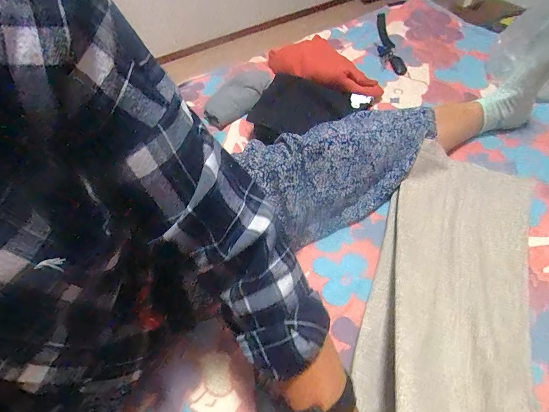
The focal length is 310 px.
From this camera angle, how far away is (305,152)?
0.471 m

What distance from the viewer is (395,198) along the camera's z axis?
54.6 cm

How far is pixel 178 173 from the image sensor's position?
0.684 feet

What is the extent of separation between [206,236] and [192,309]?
0.256m

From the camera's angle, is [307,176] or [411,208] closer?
[307,176]

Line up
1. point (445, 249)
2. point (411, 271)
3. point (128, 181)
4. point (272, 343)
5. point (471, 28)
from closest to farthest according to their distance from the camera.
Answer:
1. point (128, 181)
2. point (272, 343)
3. point (411, 271)
4. point (445, 249)
5. point (471, 28)

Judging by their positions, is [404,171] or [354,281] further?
[404,171]

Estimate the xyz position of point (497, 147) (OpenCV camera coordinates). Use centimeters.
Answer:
(45.3, -11.9, 63.2)

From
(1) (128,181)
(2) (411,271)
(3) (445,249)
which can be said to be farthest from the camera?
(3) (445,249)

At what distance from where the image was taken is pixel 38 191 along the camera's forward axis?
0.165m

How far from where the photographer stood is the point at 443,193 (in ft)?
1.765

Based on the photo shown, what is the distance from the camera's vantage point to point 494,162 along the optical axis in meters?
0.605

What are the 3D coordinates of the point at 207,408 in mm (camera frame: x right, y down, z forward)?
(-84, 253, 390)

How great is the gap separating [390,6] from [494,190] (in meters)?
0.669

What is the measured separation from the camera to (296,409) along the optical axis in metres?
0.278

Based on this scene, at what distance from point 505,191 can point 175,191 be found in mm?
586

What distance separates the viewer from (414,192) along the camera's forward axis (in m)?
0.544

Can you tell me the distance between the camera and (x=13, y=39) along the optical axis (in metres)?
0.136

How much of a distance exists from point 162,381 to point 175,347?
42 mm

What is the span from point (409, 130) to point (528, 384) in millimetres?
396

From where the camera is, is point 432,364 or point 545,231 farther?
point 545,231

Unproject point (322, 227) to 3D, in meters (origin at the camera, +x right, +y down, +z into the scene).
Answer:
(0.081, 0.036, 0.520)

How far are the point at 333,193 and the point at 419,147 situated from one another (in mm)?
183
